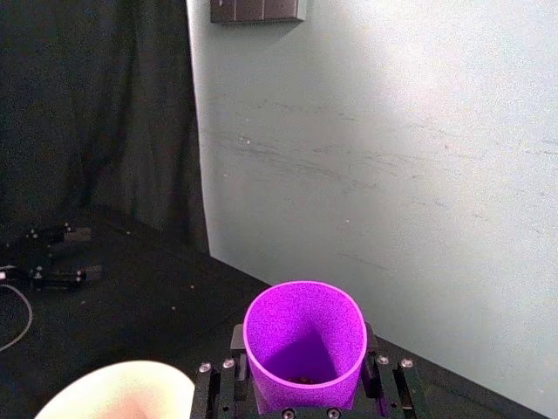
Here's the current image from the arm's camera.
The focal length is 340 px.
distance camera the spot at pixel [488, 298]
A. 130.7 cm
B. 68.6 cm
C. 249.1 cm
B
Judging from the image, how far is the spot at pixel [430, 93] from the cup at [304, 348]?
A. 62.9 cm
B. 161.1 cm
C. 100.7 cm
A
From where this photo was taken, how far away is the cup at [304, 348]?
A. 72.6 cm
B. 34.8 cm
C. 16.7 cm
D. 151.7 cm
C
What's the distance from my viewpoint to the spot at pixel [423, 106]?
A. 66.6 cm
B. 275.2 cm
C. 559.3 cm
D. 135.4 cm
A
